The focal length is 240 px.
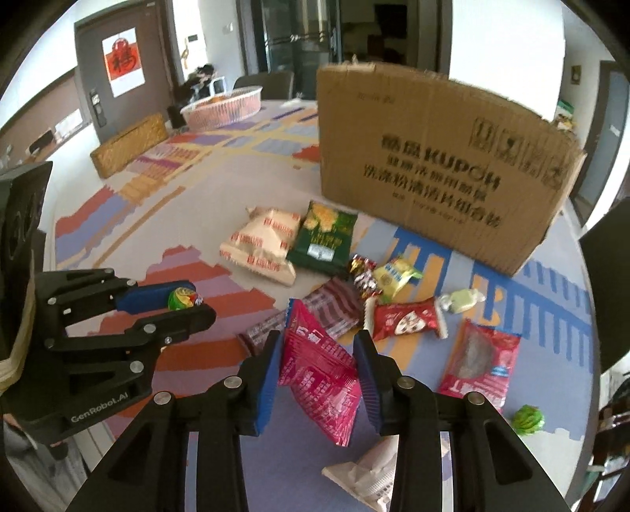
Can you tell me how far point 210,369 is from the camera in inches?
6.13

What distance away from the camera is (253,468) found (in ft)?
0.366

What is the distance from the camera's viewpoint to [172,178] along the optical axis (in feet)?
1.171

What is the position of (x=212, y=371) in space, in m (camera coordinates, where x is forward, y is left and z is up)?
(0.155, 0.078, -0.073)

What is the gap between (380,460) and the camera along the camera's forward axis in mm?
92

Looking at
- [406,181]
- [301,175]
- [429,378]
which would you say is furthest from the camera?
[301,175]

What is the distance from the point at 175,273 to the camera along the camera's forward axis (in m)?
0.216

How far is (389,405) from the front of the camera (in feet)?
0.215

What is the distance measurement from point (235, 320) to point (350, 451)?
12.8 cm

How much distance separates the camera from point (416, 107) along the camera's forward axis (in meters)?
0.139

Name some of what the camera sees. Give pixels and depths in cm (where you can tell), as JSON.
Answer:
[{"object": "pink snack packet", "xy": [319, 372], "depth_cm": 9.8}, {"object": "green sweet", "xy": [528, 420]}, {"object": "white packet", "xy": [370, 477], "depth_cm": 8.8}, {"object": "red wrapper", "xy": [406, 319], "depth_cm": 15.5}, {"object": "red packet", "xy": [482, 360], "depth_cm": 13.2}]

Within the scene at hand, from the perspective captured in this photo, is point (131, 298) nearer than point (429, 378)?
Yes

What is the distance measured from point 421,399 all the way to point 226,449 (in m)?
0.058

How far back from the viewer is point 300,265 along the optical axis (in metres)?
0.198

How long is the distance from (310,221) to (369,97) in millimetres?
121

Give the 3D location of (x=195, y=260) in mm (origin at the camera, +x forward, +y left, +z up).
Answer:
(224, 125, 11)

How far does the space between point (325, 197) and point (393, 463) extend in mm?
255

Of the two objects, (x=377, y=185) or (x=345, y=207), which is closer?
(x=377, y=185)
